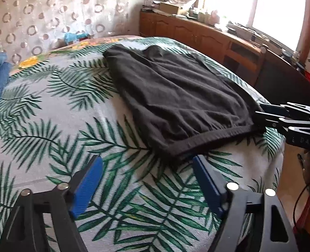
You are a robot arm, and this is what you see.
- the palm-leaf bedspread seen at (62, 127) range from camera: 5.9 in.
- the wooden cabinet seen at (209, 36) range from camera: 44.3 in.
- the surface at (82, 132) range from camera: 5.9 in.
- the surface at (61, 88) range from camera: 7.9 in.
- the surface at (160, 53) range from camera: 11.2 in.
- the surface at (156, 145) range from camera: 5.6 in.
